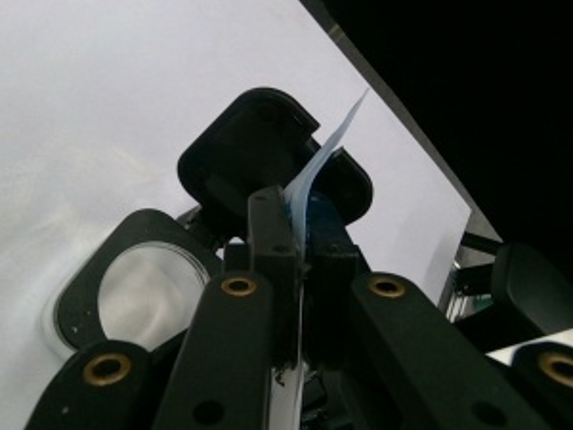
The photo places the point at 235,96 at a depth of 35.3 cm.
The photo places the point at 209,272 at a depth of 20.6 cm.
The photo places the point at 33,211 at a depth of 23.4 cm.
The photo places the point at 23,180 at a depth of 23.6 cm.
The photo places the point at 417,299 at a depth of 7.3 cm.
